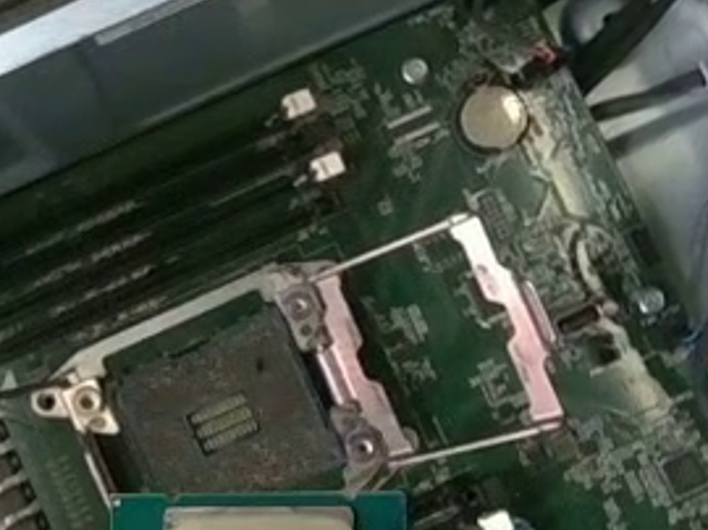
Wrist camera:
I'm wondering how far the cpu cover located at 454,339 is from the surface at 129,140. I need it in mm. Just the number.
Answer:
117
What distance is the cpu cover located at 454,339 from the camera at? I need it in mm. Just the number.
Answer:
327
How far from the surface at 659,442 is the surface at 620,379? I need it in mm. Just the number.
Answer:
22
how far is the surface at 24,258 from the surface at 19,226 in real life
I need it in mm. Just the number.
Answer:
10
